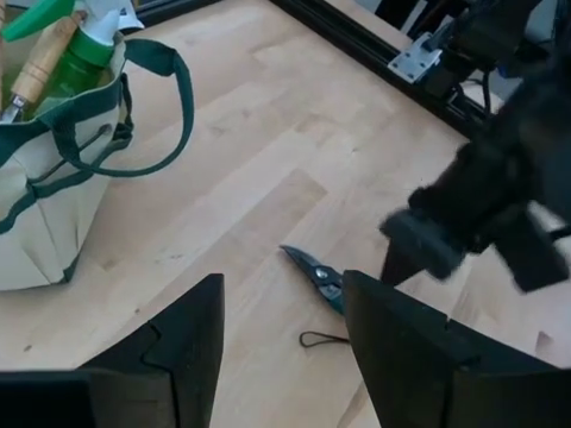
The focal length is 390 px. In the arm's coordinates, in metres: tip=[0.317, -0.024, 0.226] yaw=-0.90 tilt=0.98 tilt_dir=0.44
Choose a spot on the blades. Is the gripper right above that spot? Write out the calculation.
Blades: at (319, 276)
Where the gripper would land: (162, 407)
Error right in the picture: about 0.137 m
Error up in the picture: about 0.120 m
Picture right, in the arm's axes = (cos(yaw), sin(yaw)) = (cos(-0.90), sin(-0.90)) = (0.622, -0.783)
Picture up, in the arm's axes = (-sin(yaw), cos(yaw)) = (0.783, 0.622)
Move = error right * picture right + error up * picture up = 0.137 * (0.622, -0.783) + 0.120 * (0.783, 0.622) = (0.179, -0.033) m
Goal = tip + move = (0.317, -0.024) + (0.179, -0.033) = (0.496, -0.057) m
Length of the move = sqrt(0.179^2 + (-0.033)^2) = 0.182 m
Lined up (within 0.02 m)? 0.182 >= 0.02, so no
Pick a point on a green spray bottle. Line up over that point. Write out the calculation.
Green spray bottle: at (81, 54)
Where the gripper would land: (162, 407)
Error right in the picture: about -0.104 m
Error up in the picture: about 0.214 m
Picture right, in the arm's axes = (cos(yaw), sin(yaw)) = (cos(-0.90), sin(-0.90)) = (0.622, -0.783)
Picture up, in the arm's axes = (-sin(yaw), cos(yaw)) = (0.783, 0.622)
Move = error right * picture right + error up * picture up = -0.104 * (0.622, -0.783) + 0.214 * (0.783, 0.622) = (0.103, 0.215) m
Goal = tip + move = (0.317, -0.024) + (0.103, 0.215) = (0.420, 0.191) m
Length of the move = sqrt(0.103^2 + 0.215^2) = 0.238 m
Lined up already (within 0.02 m)? 0.238 >= 0.02, so no
